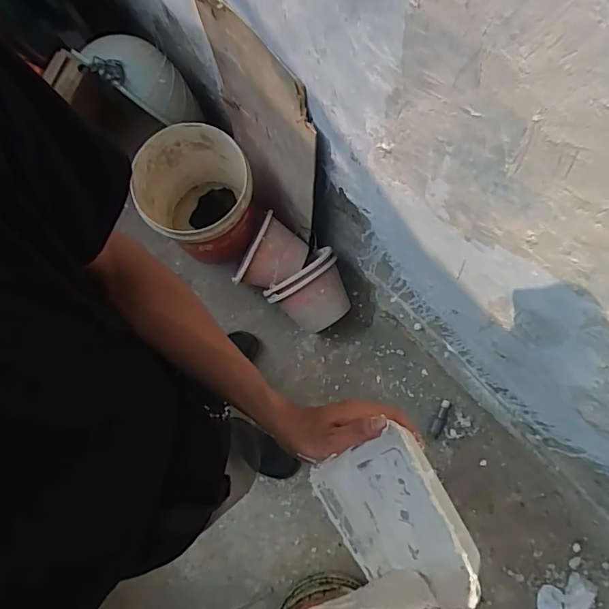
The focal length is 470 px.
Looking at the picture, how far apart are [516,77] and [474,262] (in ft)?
1.41

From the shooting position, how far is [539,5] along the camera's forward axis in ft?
1.47

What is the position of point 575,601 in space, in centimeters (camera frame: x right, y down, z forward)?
(83.4, 91.1, 145.6)

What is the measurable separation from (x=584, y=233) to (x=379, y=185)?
460 millimetres

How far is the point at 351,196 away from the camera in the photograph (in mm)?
1177

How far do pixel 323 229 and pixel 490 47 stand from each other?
3.394 feet

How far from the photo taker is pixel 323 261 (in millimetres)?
1419

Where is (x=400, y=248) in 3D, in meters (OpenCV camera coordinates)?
(0.234, -0.137, 1.160)

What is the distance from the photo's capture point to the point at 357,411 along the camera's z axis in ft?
1.51

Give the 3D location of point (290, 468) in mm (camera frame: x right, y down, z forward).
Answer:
(-43, 505, 1462)

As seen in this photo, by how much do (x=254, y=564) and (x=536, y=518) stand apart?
89.7cm

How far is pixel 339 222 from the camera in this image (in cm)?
142.9

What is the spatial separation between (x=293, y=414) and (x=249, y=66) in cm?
89.6

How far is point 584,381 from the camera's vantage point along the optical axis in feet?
2.98

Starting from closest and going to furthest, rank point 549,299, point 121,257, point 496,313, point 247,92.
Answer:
point 121,257 → point 549,299 → point 496,313 → point 247,92

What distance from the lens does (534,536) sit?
4.896 feet

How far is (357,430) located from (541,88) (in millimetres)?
413

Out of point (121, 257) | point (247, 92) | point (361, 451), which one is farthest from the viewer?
point (247, 92)

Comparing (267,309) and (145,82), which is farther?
(267,309)

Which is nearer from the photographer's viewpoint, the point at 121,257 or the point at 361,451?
the point at 121,257

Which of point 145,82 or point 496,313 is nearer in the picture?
point 496,313

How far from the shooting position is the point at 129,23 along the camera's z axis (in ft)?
5.33

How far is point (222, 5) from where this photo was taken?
3.225ft
